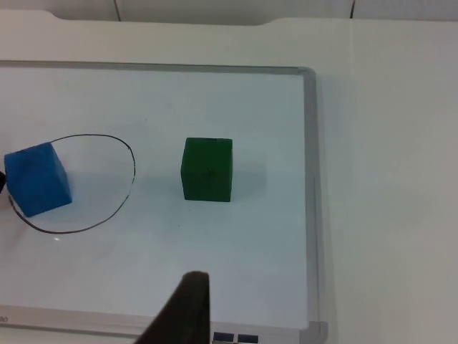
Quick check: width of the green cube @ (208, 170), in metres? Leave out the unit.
0.051

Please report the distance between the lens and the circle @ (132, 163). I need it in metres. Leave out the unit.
0.505

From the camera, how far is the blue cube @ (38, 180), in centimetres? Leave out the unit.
42.8

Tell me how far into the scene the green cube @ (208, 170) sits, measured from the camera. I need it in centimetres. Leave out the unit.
42.4

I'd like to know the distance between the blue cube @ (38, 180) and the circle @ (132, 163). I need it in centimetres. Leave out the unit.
10.9

